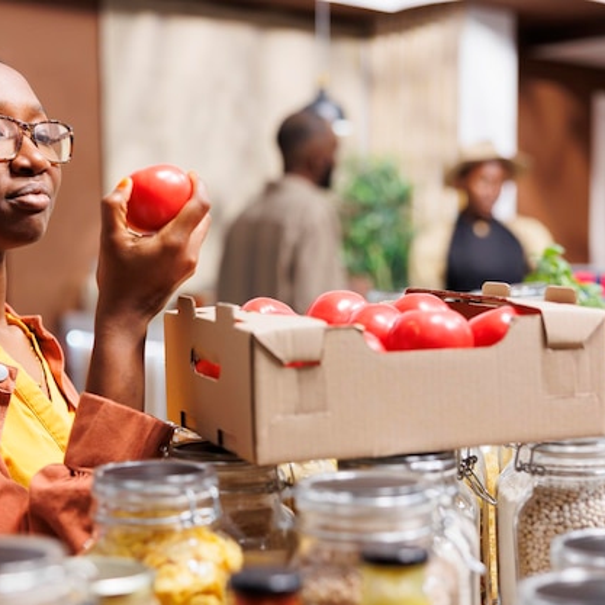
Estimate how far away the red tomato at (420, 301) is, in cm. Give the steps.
Edges: (393, 304), (444, 301)
True size ≈ 5.5 cm
Size in pixels = √((444 − 393)² + (304 − 301)²) = 51 px
Focal length ≈ 1110 px
Depth = focal length × true size ÷ size in pixels = 1110 × 5.5 ÷ 51 = 119.7 cm
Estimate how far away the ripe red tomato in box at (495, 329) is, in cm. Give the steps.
Edges: (470, 329), (517, 315)
True size ≈ 4.6 cm
Size in pixels = √((517 − 470)² + (329 − 315)²) = 49 px
Depth = focal length × true size ÷ size in pixels = 1110 × 4.6 ÷ 49 = 104.2 cm
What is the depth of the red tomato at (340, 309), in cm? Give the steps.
Edges: (311, 304), (365, 304)
True size ≈ 5.8 cm
Size in pixels = 365 − 311 = 54 px
Depth = focal length × true size ÷ size in pixels = 1110 × 5.8 ÷ 54 = 119.2 cm
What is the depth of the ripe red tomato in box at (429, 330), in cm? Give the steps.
Edges: (385, 342), (473, 338)
True size ≈ 8.0 cm
Size in pixels = √((473 − 385)² + (342 − 338)²) = 88 px
Depth = focal length × true size ÷ size in pixels = 1110 × 8.0 ÷ 88 = 100.9 cm
